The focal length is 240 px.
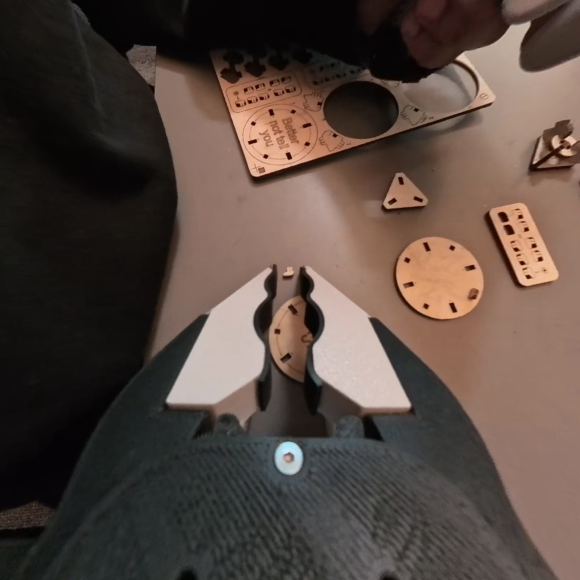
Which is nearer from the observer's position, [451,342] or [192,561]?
[192,561]

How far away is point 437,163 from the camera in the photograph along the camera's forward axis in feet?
0.563

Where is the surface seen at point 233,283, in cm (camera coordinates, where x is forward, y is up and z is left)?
(15.5, 0.4, 3.6)

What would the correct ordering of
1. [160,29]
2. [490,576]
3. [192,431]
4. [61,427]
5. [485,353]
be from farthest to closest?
[160,29]
[485,353]
[61,427]
[192,431]
[490,576]

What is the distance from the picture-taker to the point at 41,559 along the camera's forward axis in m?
0.041

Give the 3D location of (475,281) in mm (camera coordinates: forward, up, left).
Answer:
(150, 6, -115)

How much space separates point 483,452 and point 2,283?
0.155m

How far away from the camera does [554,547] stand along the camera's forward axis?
12.2 cm

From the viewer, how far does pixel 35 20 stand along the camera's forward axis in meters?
0.098

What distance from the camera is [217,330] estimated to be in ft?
0.285

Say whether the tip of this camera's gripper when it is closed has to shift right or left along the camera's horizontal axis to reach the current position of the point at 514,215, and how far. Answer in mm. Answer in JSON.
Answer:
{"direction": "right", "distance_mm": 147}

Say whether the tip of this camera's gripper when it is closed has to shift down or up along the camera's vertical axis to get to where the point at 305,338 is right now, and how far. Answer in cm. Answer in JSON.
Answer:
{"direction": "down", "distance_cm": 4.3}

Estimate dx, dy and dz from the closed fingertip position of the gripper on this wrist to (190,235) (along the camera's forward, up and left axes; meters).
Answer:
(0.010, 0.022, 0.067)

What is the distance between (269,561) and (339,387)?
3.8cm

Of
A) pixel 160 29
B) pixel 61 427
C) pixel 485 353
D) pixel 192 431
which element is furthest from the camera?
pixel 160 29

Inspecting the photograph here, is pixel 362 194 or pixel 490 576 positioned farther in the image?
pixel 362 194

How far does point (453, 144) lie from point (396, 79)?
6.0 cm

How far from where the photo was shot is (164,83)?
191 millimetres

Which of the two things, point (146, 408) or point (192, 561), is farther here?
point (146, 408)

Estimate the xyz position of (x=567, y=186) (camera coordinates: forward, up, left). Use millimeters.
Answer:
(166, 71, -189)

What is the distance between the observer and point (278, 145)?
172mm

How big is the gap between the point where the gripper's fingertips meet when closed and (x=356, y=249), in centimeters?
4.5

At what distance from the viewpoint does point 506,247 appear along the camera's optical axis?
0.154m

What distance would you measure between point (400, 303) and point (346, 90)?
6.46 inches

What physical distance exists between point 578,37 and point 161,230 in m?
0.204

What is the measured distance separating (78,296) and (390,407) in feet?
0.438

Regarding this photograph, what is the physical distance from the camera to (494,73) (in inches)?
7.40
